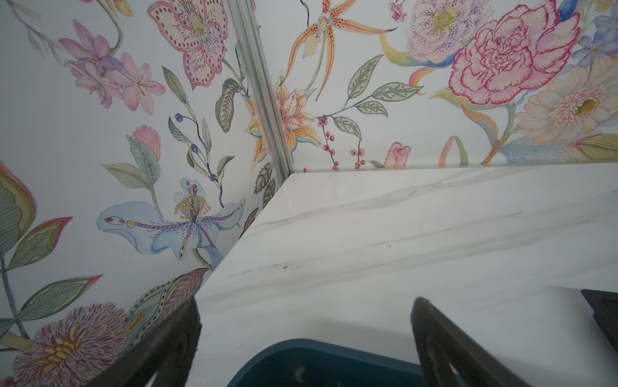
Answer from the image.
(1) Camera distance of pixel (120, 220)? A rough figure will do. Tell me briefly.
Solution: About 27 cm from the camera.
(2) Let me know how far beyond pixel (120, 296) pixel (484, 74) sits along the viewing direction. A rough figure will do. Tell me briefly.
Solution: 11 cm.
(3) Does pixel (125, 196) lie beyond 12 cm of the camera? Write 1 for yes and 0 for no.
Solution: 1
(4) Tell me if pixel (500, 217) is beyond 10 cm from the camera. Write 1 for yes and 0 for no.
Solution: 1
(5) i need the depth for pixel (554, 25)
A rough figure will do. Tell me briefly.
Solution: That's 32 cm.
(6) please estimate depth for pixel (158, 272)
A rough figure will do. Tell me briefly.
Solution: Maybe 30 cm.
